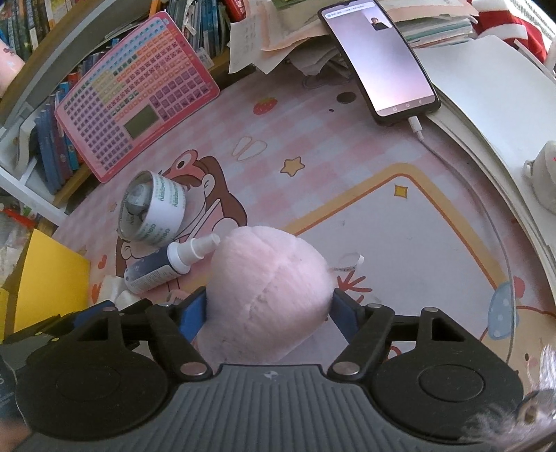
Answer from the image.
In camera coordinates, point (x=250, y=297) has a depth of 11.1 centimeters.
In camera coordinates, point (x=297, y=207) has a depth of 23.2 centimeters.
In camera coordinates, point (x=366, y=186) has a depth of 21.1 centimeters.
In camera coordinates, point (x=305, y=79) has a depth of 33.0 centimeters.
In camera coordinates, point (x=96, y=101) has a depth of 37.8 centimeters.
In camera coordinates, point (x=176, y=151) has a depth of 38.1 centimeters.
